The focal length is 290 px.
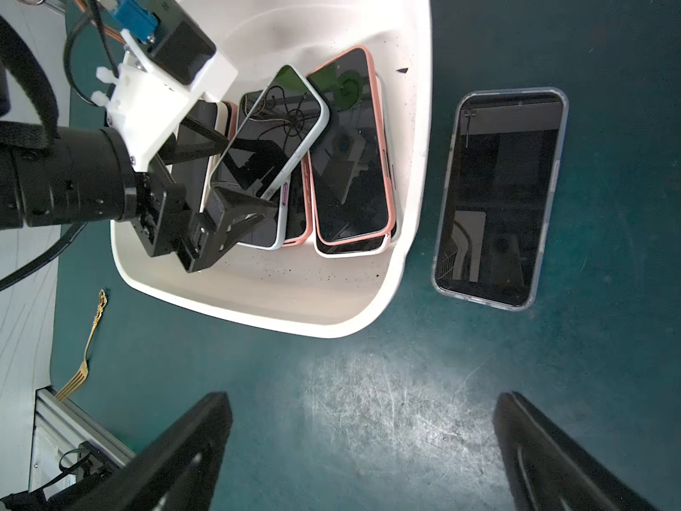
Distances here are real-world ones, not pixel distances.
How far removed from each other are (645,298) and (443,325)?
0.426 ft

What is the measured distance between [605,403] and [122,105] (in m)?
0.38

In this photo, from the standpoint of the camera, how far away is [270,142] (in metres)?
0.28

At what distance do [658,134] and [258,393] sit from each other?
40.5 cm

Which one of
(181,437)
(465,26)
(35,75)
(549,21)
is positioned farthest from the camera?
(465,26)

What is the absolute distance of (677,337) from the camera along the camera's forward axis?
169 millimetres

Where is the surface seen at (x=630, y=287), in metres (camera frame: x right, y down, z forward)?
(0.192, 0.020, 0.180)

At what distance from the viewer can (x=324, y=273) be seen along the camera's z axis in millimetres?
291

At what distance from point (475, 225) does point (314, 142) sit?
0.16m

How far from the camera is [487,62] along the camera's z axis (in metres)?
0.22

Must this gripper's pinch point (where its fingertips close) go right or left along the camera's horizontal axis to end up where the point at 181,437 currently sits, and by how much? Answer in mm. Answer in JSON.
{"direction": "left", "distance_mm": 47}

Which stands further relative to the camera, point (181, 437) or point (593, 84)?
point (593, 84)

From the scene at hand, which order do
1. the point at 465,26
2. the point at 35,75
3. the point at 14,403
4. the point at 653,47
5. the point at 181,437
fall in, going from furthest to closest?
the point at 14,403
the point at 465,26
the point at 653,47
the point at 35,75
the point at 181,437

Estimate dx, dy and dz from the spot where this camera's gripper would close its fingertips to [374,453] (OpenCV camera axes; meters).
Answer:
(0.027, 0.120, 0.169)

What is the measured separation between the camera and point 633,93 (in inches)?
7.08

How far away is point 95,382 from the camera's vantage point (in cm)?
52.0

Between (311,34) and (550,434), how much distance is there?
0.36 metres

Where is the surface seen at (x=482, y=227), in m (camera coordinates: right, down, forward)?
(0.112, -0.021, 0.219)

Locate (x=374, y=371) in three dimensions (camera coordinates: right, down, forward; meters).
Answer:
(0.033, 0.100, 0.267)

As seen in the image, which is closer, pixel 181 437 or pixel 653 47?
pixel 181 437

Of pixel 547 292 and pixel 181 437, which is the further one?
pixel 547 292

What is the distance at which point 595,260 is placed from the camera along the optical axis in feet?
0.62

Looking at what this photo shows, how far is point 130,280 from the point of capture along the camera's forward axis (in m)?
0.31

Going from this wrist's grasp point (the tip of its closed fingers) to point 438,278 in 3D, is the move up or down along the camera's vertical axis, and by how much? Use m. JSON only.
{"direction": "up", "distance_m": 0.031}

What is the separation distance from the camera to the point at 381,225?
23.2 centimetres

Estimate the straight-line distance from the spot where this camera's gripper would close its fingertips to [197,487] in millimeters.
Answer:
50

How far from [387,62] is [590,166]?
7.34 inches
